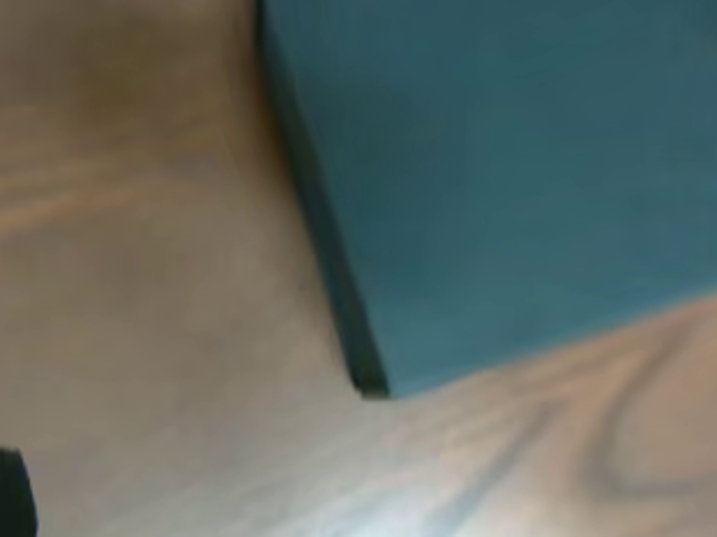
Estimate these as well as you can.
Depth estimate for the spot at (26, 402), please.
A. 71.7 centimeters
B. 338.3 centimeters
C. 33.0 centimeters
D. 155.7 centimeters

C

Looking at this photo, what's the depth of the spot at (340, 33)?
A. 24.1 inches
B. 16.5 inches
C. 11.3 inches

C

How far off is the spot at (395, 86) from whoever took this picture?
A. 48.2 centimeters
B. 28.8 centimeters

B

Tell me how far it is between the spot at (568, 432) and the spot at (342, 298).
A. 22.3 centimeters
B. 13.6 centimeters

B

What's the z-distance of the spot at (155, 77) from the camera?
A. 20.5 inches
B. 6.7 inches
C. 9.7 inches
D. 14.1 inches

D

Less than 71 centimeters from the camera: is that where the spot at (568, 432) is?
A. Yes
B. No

A

